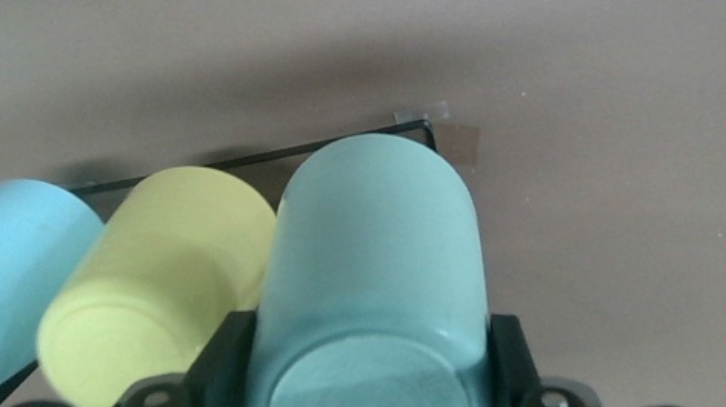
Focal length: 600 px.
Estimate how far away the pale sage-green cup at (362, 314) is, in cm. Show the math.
Physical size ~ 5.8 cm
Edge pixels: (257, 314), (488, 314)
Apparent size = 488 - 257 = 231 px
Depth = focal length * physical size / apparent size = 600 * 5.8 / 231 = 15.1 cm
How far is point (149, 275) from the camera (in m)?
0.203
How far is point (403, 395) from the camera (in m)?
0.134
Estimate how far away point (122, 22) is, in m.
0.325
